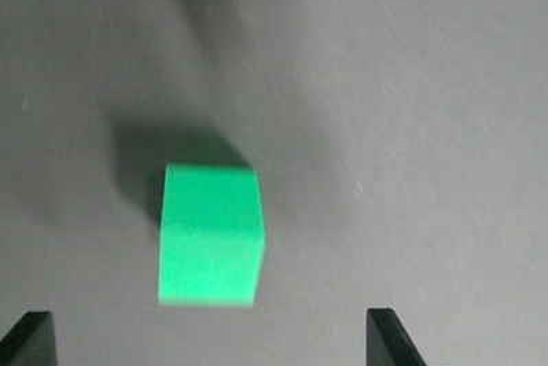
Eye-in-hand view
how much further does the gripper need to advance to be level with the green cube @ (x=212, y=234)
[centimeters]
1.9 cm.
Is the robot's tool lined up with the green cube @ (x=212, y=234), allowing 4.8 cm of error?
Yes.
